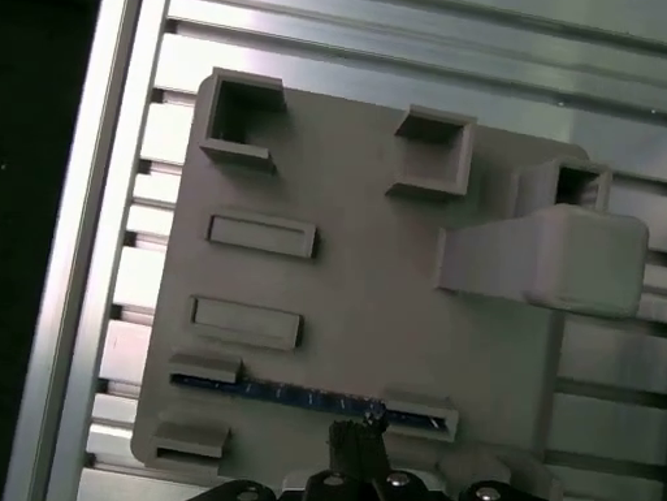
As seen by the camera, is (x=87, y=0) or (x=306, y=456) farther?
(x=87, y=0)

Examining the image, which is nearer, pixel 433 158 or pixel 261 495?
pixel 261 495

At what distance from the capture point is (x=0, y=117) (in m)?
1.04

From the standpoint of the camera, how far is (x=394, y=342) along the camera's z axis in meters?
0.28

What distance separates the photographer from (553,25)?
0.29 meters

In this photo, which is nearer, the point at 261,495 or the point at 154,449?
the point at 261,495

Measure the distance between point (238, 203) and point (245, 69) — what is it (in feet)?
0.25

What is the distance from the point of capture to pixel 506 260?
17.4 centimetres

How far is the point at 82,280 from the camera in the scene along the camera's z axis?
0.904 ft

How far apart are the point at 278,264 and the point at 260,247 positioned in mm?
15

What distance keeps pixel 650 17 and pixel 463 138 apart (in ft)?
0.51

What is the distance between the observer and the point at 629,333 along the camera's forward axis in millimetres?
293

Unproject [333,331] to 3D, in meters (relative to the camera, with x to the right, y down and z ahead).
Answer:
(0.000, 0.042, 0.275)

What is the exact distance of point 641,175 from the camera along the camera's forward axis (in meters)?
0.29

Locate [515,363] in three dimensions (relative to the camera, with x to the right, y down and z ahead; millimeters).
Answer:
(98, 61, 282)

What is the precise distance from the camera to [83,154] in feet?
0.90

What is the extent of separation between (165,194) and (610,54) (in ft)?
0.87

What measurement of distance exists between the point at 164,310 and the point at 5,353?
955 mm

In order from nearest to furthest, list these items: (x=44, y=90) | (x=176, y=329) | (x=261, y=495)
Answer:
1. (x=261, y=495)
2. (x=176, y=329)
3. (x=44, y=90)

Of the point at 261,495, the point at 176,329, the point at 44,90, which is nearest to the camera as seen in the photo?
the point at 261,495

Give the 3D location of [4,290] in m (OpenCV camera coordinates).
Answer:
(-0.667, 0.082, 1.022)

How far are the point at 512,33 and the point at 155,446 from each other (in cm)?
29.0

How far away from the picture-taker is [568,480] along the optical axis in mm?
290
